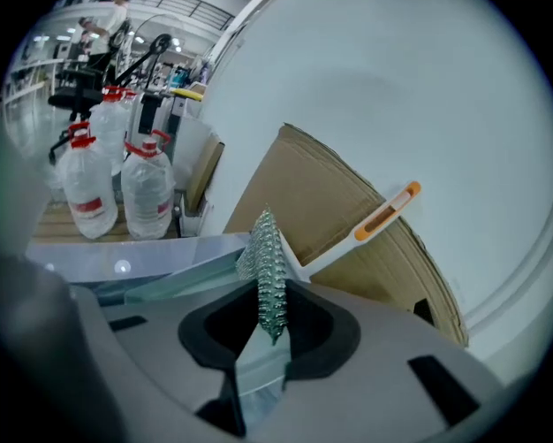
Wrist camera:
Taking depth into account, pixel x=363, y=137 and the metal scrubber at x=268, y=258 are 27 cm apart.
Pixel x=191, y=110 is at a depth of 109 cm.
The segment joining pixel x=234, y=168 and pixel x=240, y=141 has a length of 12 cm.
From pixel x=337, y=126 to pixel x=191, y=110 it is 178 cm.
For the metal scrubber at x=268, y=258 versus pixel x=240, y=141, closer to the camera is the metal scrubber at x=268, y=258.
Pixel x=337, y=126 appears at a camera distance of 23 cm.
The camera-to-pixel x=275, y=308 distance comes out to 8 cm.
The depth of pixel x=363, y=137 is 20 cm.
